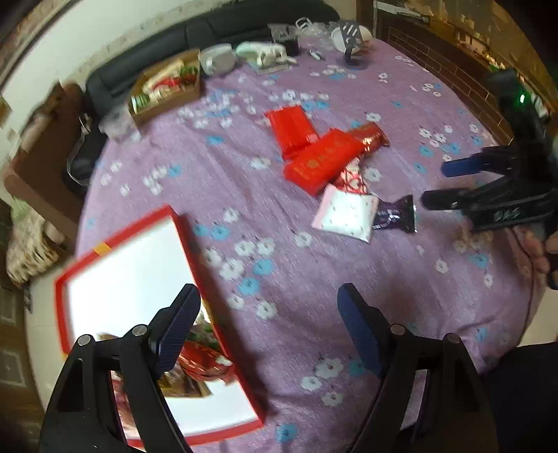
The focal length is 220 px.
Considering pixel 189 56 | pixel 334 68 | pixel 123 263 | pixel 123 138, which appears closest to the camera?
pixel 123 263

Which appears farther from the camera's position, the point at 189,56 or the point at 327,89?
the point at 189,56

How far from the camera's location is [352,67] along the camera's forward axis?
377 millimetres

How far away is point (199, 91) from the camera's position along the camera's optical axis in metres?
0.384

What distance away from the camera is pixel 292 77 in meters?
0.372

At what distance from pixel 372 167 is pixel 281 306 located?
0.689 ft

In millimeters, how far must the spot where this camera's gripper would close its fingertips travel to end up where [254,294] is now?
91

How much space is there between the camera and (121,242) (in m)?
0.246

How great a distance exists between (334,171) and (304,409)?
260mm

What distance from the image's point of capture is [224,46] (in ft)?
1.273

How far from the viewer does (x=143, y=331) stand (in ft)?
0.228

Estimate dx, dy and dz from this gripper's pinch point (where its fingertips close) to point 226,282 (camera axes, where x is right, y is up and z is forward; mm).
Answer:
(-46, -22, 94)

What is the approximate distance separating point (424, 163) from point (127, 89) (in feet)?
5.366

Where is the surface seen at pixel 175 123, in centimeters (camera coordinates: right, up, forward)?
(-18.3, 20.6, 35.6)

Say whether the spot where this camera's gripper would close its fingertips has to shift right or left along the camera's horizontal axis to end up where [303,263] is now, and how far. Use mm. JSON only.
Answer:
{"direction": "right", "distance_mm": 36}

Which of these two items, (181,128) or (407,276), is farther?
(181,128)

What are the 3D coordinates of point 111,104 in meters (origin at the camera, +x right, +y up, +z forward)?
(-1.079, 0.859, 0.988)

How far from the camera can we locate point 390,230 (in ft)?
0.721

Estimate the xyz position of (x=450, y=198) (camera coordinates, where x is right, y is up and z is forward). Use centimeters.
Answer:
(14.5, 2.5, 12.6)

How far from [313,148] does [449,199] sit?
17.0 centimetres

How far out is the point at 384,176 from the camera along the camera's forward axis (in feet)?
0.818

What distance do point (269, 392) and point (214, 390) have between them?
2.22 inches

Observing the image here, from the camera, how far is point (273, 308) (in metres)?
0.206

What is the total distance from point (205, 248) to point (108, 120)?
1.206 feet

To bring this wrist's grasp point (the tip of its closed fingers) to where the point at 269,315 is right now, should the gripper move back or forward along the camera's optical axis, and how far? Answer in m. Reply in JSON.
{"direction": "forward", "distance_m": 0.073}

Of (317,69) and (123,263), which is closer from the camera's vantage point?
(123,263)

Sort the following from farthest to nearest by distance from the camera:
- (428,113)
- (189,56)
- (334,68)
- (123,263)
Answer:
(189,56) > (334,68) > (428,113) > (123,263)
